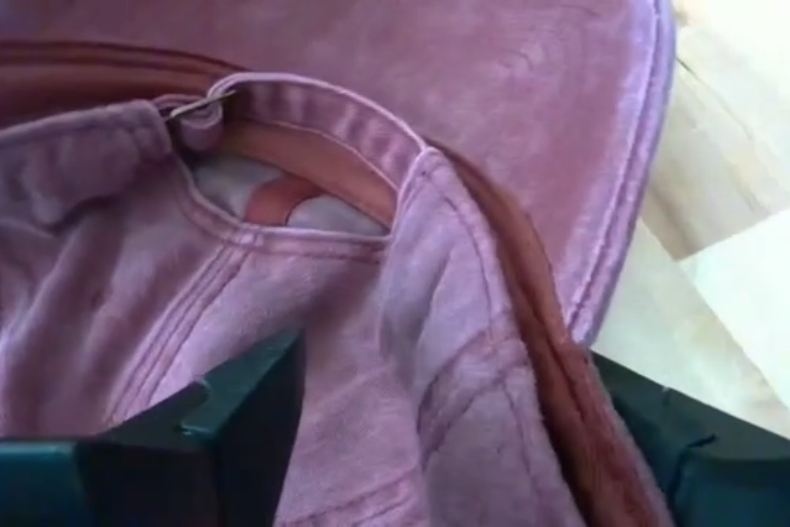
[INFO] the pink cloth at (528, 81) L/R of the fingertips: Right.
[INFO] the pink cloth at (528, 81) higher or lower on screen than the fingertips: Higher.
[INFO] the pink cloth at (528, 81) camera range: 133 millimetres.
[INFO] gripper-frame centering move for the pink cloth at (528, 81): 30 millimetres right, then 59 millimetres up.
